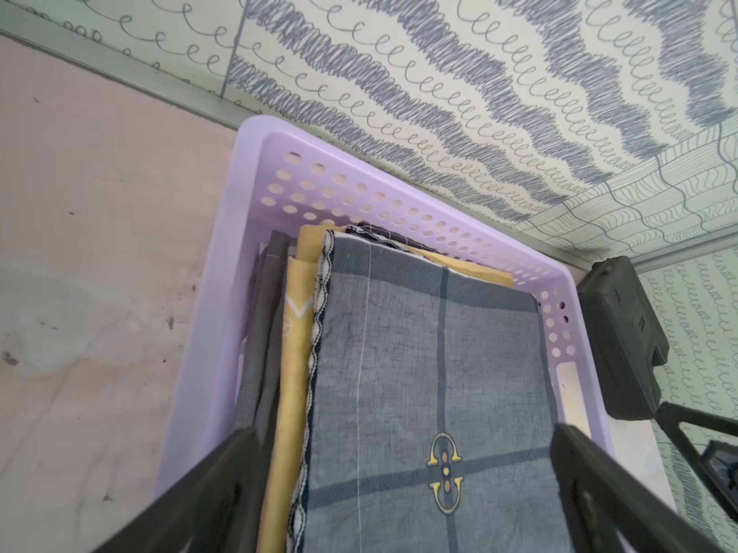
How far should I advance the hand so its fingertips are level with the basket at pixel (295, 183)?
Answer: Something like 12.9cm.
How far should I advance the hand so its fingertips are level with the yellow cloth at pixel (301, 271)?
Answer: Something like 9.7cm.
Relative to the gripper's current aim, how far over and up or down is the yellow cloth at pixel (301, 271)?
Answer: Just 6.0cm left and 0.6cm up.
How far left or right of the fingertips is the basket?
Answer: Best guess: 6.8cm left.
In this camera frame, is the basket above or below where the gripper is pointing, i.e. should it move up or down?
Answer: That's a move up.
